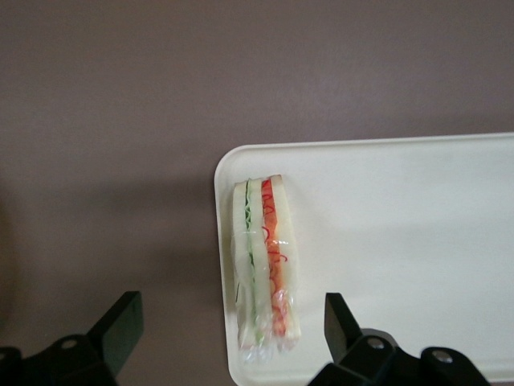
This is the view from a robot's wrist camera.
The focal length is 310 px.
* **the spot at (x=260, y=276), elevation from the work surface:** 73 millimeters.
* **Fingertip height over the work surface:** 148 millimeters.
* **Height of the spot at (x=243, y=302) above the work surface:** 75 millimeters.
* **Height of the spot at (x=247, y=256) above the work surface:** 62 millimeters.
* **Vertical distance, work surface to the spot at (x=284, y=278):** 73 millimeters.
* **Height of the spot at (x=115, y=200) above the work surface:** 0 millimeters.
